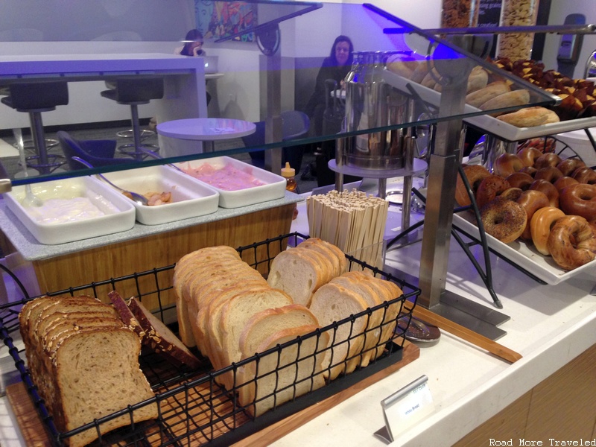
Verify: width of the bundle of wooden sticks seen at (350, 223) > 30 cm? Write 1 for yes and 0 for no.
0

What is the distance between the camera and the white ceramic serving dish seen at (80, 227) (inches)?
Its depth is about 49.9 in.

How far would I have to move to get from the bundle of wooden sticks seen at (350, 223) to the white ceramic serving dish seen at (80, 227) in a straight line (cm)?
Roughly 49.7 cm.

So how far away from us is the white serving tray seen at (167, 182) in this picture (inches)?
Maybe 59.4 in.

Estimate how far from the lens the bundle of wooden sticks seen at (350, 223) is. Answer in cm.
Its depth is about 141.4 cm.

